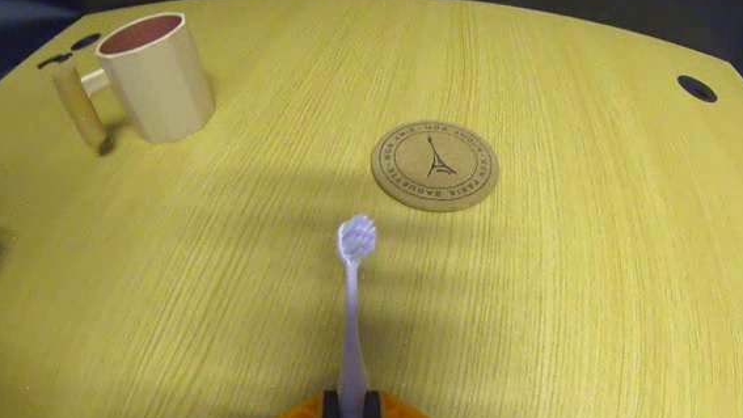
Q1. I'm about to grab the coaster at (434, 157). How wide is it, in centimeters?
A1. 9.4

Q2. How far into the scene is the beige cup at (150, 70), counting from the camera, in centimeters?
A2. 28.1

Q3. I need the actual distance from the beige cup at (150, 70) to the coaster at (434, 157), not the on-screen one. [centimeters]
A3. 23.0

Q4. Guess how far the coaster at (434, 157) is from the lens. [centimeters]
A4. 30.7

